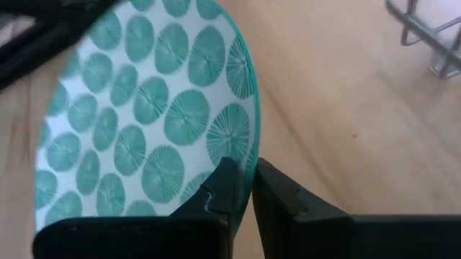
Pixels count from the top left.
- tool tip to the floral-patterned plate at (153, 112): 86 mm
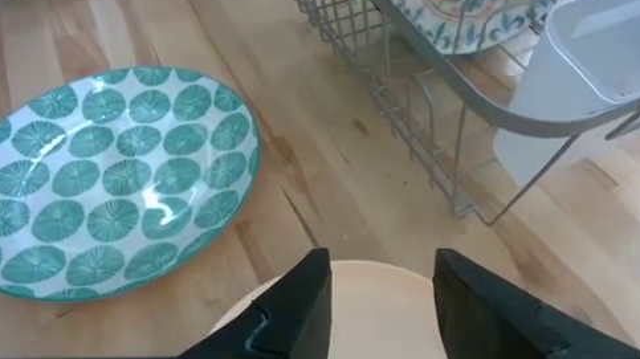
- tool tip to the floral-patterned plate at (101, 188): 286 mm
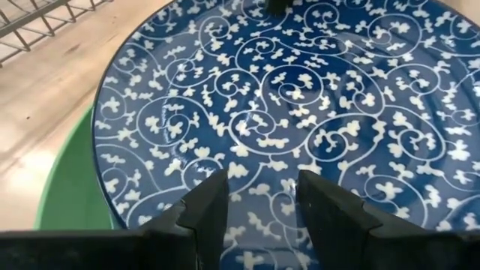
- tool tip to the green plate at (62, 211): 87 mm
